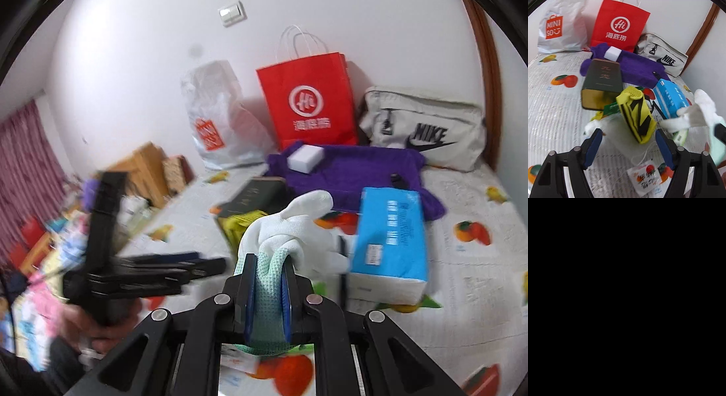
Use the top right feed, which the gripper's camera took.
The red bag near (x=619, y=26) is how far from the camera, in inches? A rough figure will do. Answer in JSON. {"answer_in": 13}
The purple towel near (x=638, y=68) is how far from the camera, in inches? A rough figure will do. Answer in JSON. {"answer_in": 15}
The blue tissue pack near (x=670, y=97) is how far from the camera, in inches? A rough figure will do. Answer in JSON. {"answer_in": 10}
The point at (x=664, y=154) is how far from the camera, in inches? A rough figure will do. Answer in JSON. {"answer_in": 3}
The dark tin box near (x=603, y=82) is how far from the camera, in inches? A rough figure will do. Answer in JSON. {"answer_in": 7}
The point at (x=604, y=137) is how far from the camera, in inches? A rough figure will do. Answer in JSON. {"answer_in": 6}
